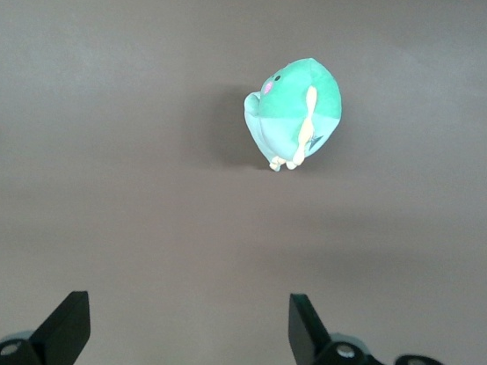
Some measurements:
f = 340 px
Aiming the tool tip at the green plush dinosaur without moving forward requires 10.6 centimetres right and 10.3 centimetres up.
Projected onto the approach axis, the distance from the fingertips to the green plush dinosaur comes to 25.5 centimetres.
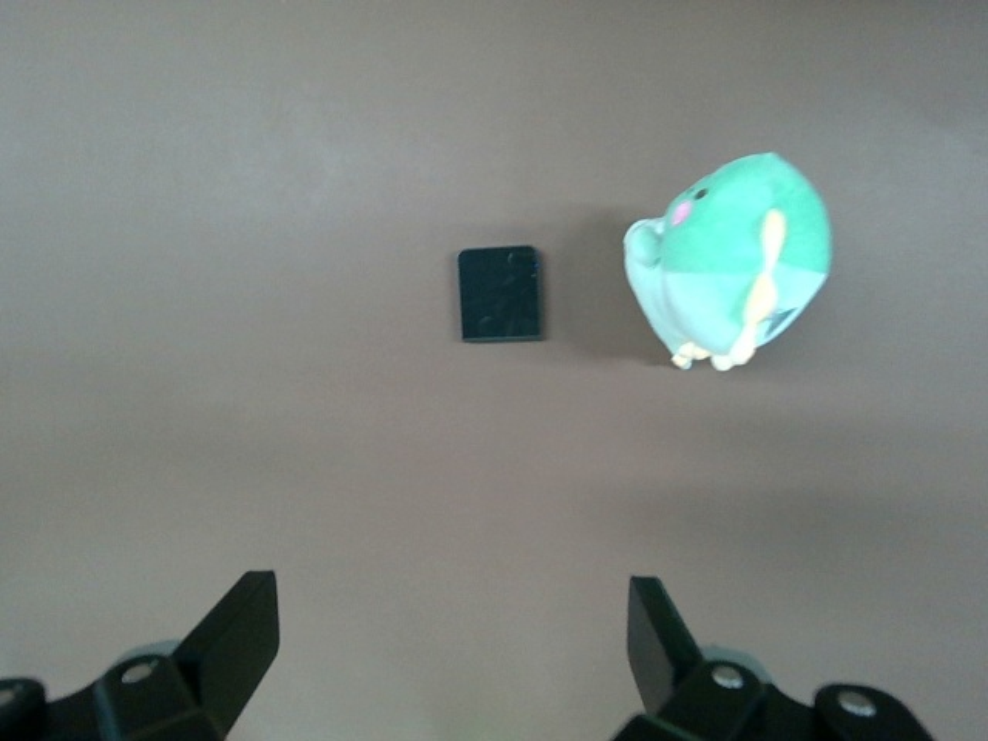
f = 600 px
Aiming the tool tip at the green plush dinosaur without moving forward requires 15.2 centimetres right and 9.9 centimetres up.
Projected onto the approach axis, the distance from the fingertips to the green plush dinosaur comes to 21.0 centimetres.
